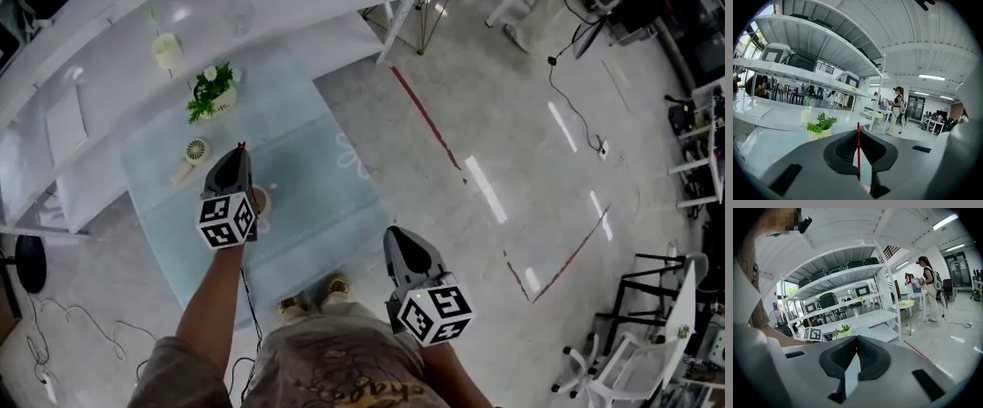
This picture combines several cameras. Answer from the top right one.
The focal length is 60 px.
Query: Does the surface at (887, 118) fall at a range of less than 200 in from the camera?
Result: yes
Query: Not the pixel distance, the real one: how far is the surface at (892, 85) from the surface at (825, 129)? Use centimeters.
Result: About 509.9 cm apart.
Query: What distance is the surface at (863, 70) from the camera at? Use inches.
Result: 39.0 in, roughly.
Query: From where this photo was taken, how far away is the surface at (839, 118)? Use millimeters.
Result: 753 mm or so.
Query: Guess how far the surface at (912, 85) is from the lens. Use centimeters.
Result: Depth: 359.4 cm.
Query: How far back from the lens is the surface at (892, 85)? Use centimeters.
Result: Estimated at 427.8 cm.
